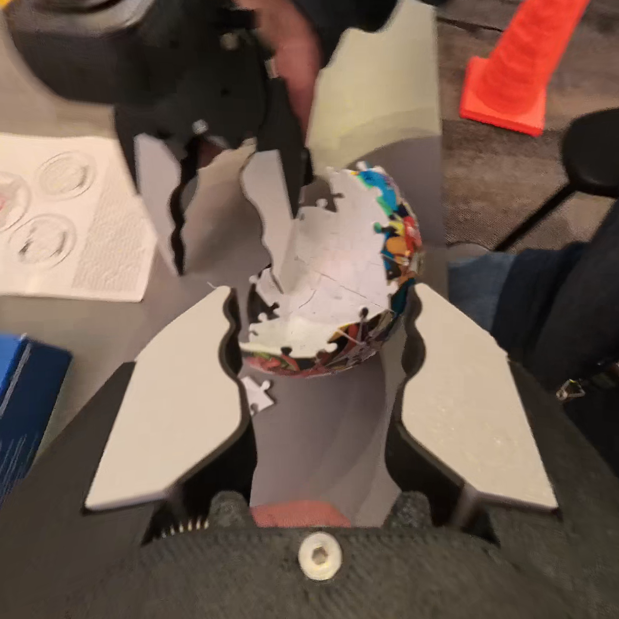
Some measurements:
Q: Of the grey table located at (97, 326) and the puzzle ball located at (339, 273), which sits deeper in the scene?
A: grey table
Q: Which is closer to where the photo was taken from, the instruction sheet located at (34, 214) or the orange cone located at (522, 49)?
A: instruction sheet
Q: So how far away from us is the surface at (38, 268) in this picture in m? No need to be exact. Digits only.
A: 0.27
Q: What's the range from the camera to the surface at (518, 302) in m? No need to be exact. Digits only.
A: 0.29
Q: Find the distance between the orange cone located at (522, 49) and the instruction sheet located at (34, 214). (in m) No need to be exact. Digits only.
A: 1.39
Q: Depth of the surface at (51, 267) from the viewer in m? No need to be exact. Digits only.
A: 0.28
